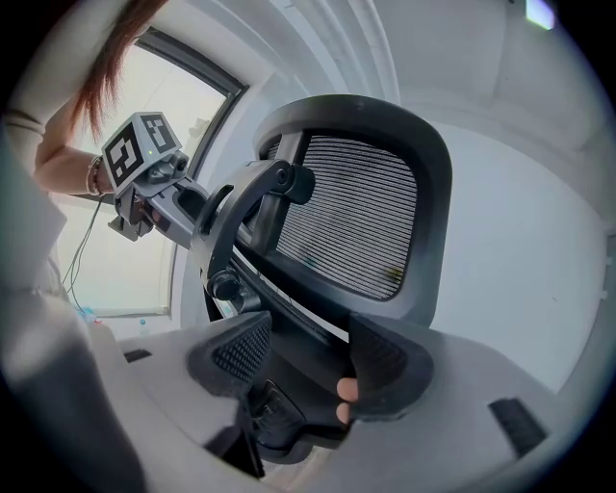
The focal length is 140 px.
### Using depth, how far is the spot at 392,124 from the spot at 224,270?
0.169 metres.

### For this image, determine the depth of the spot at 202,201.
0.199 metres.

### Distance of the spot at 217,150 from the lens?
0.560 metres.

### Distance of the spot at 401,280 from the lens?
0.094 metres.

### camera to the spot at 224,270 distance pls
0.098 metres.

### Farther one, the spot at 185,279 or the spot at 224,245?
The spot at 185,279.

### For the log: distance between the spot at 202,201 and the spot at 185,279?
0.624 metres.

